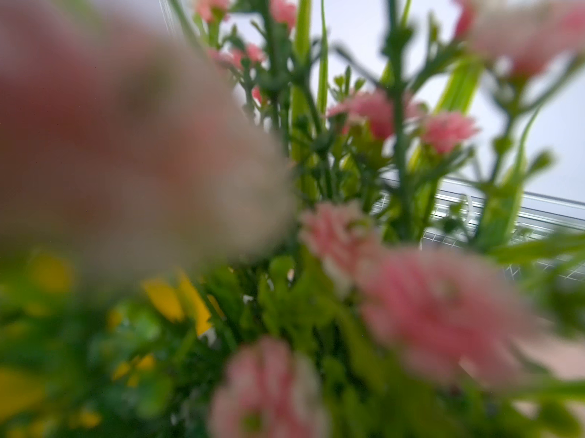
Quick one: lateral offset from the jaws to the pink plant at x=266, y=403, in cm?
0.7 centimeters to the left
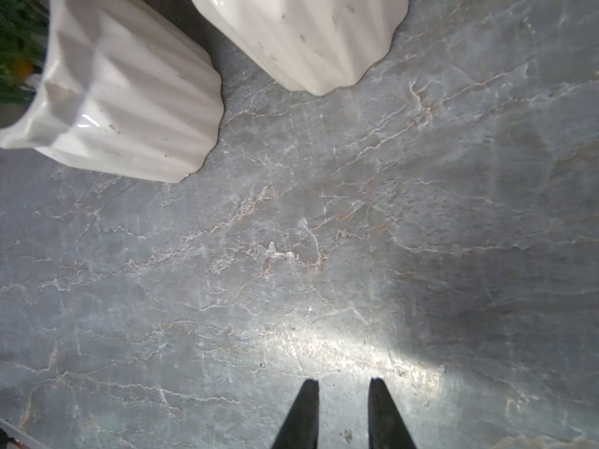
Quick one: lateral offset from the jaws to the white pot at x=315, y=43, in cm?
1.1 centimeters to the left
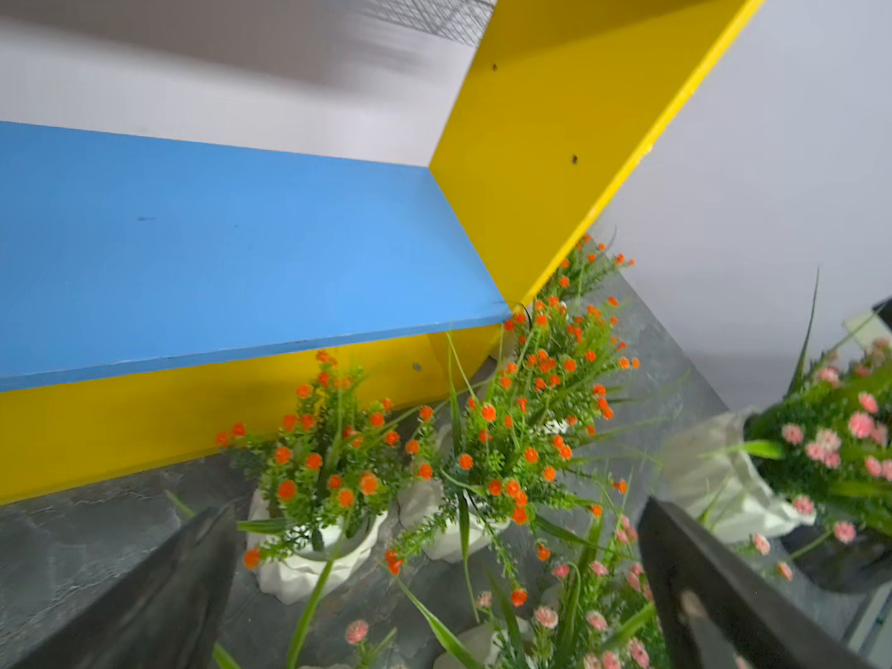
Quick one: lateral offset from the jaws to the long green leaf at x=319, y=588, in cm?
5.2 centimeters to the left
